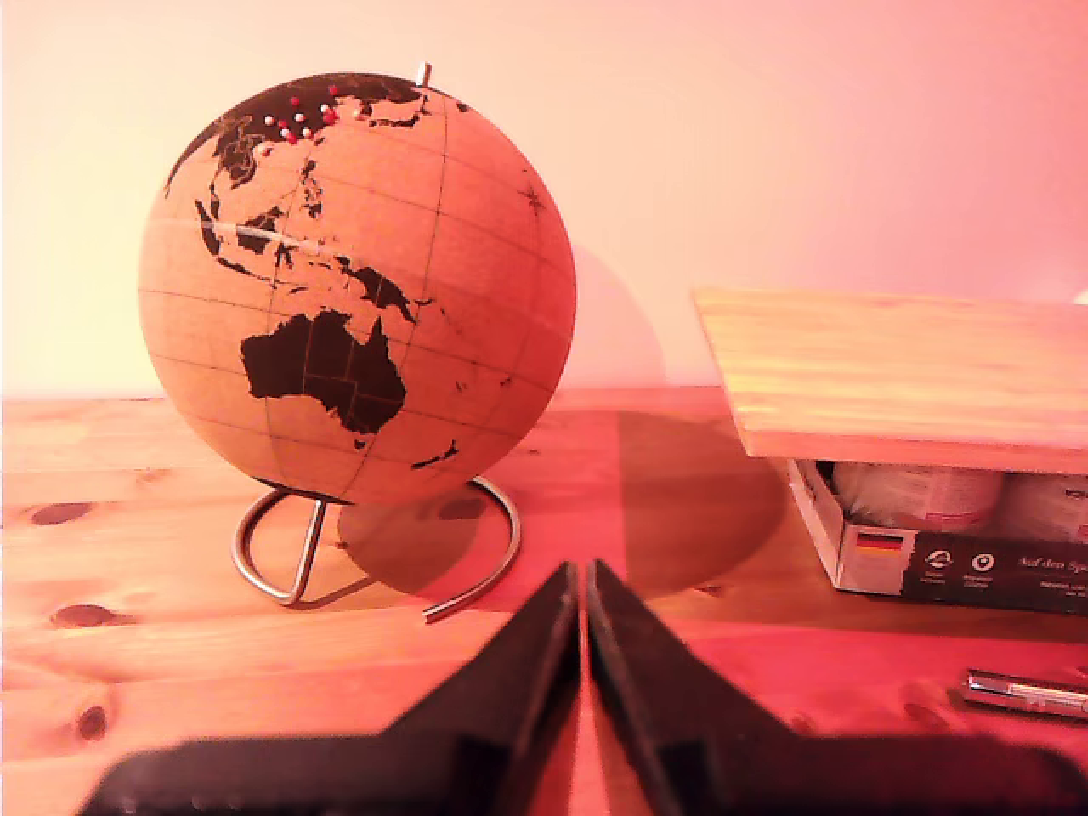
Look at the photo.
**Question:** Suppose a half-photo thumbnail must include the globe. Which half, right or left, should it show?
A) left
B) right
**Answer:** A)

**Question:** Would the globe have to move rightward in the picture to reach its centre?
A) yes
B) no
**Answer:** A)

